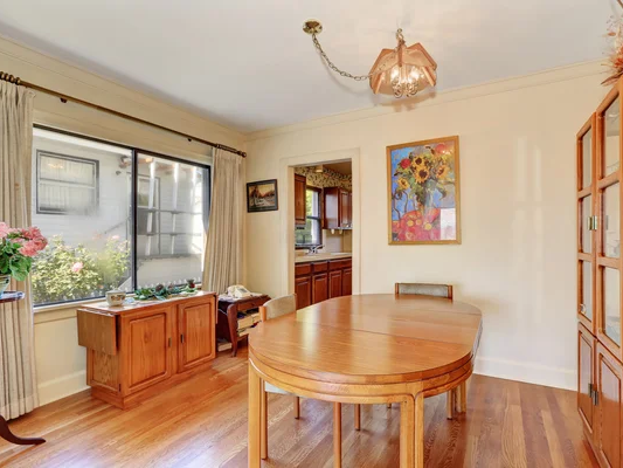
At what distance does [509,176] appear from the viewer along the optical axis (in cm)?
270

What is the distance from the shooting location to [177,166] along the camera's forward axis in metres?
3.59

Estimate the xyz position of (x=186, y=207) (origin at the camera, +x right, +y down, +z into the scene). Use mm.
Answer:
(-1392, -294, 3707)

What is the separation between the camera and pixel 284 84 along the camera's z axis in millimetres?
2836

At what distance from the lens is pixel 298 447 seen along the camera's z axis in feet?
6.13

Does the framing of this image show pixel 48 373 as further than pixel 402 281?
No

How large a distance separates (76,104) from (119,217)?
3.16 ft

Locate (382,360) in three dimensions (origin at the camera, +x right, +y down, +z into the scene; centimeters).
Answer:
(26, 46, 118)

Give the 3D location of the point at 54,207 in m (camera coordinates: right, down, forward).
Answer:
(-2.02, -0.21, 2.66)

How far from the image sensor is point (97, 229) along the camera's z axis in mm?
2913

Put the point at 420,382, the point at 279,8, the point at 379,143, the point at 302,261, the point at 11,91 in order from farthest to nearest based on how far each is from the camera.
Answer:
1. the point at 302,261
2. the point at 379,143
3. the point at 11,91
4. the point at 279,8
5. the point at 420,382

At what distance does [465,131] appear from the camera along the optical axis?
113 inches

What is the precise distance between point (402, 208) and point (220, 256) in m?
2.09

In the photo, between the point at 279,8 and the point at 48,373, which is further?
the point at 48,373

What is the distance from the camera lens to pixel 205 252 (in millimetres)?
3648

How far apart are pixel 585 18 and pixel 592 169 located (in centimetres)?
96

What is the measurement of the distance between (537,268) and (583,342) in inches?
33.5

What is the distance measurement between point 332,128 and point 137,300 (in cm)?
253

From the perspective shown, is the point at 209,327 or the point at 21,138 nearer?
the point at 21,138

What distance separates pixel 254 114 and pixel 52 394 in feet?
9.79

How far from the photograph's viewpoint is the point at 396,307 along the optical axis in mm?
2064

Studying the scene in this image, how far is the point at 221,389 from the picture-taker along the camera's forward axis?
2651 millimetres

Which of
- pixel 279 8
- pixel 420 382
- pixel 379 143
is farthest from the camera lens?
pixel 379 143
